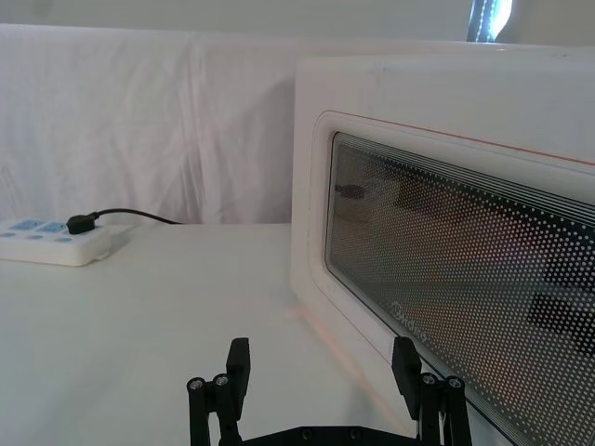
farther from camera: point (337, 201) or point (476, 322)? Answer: Point (337, 201)
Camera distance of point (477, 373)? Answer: 0.202 m
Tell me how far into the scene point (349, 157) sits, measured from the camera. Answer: 0.296 m
